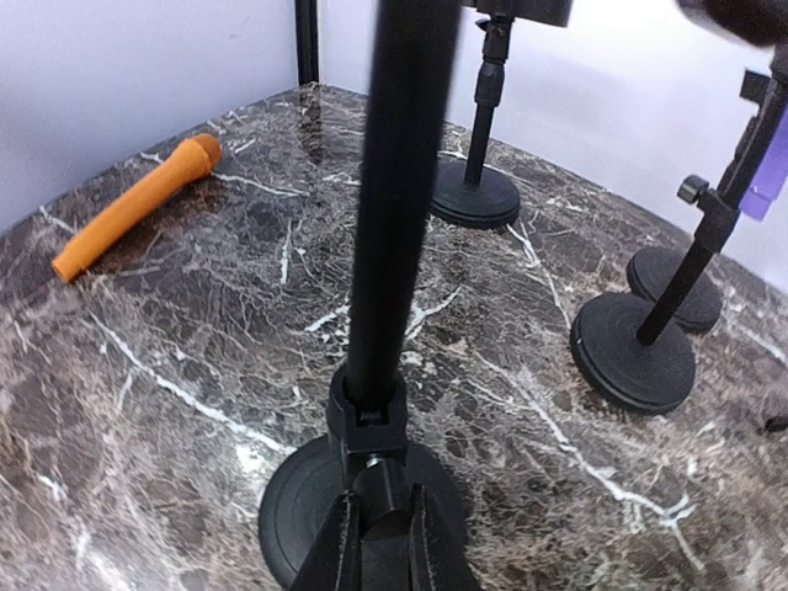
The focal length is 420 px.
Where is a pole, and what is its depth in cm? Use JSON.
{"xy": [416, 31], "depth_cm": 4.4}
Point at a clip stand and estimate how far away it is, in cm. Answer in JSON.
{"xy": [631, 350], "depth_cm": 27.6}
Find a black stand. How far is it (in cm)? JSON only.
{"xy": [362, 507], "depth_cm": 8.5}
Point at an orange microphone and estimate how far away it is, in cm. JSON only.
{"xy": [192, 160], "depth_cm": 41.6}
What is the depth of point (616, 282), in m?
0.355
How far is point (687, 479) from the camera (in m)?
0.221
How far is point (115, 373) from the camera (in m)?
0.266
